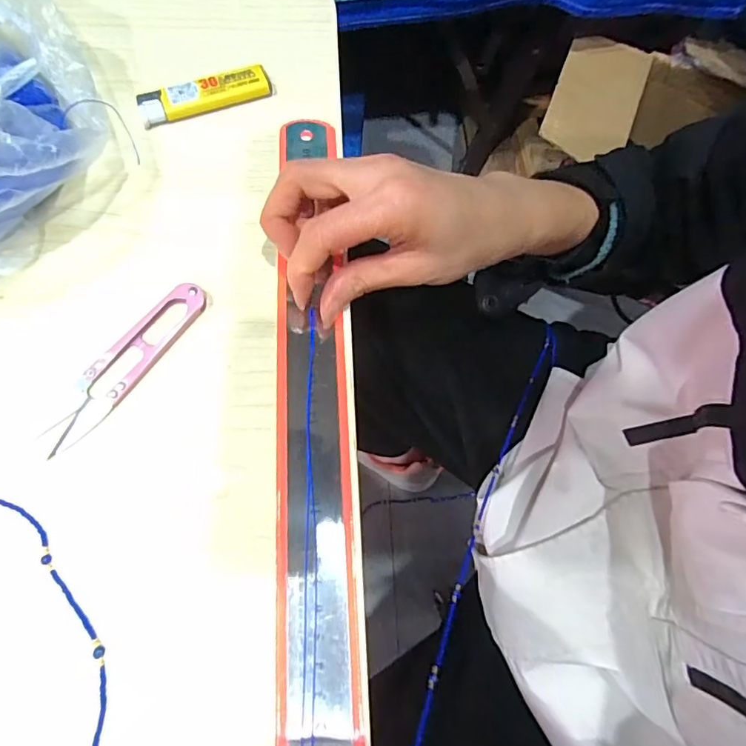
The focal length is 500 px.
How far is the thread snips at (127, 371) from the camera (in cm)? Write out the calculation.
Endpoints: (202, 288), (47, 456)
True size ~ 11.3 cm
Size in pixels = sqrt((202 - 47)**2 + (456 - 288)**2) = 229 px
Distance from the camera = focal length * true size / size in pixels = 500 * 11.3 / 229 = 24.7 cm
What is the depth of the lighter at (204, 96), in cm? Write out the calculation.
Endpoints: (139, 113), (270, 78)
True size ~ 8.5 cm
Size in pixels = sqrt((270 - 139)**2 + (113 - 78)**2) = 136 px
Distance from the camera = focal length * true size / size in pixels = 500 * 8.5 / 136 = 31.2 cm
